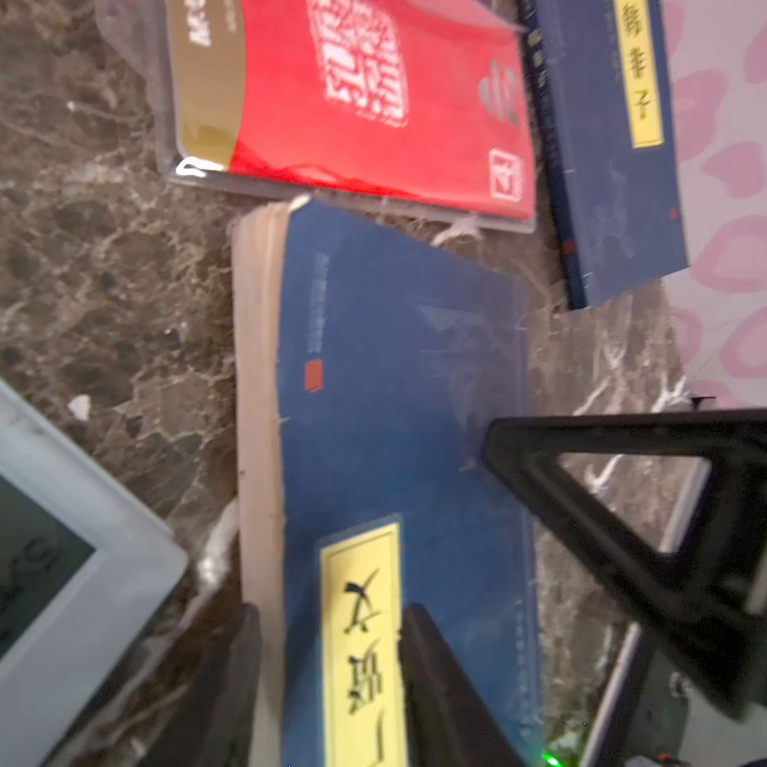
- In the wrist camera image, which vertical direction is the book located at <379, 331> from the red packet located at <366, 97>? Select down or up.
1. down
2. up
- 1
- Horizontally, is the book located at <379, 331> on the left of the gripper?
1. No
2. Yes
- 1
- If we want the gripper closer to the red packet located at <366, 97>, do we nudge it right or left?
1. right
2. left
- 1
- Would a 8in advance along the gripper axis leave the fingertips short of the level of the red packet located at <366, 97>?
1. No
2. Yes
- 1
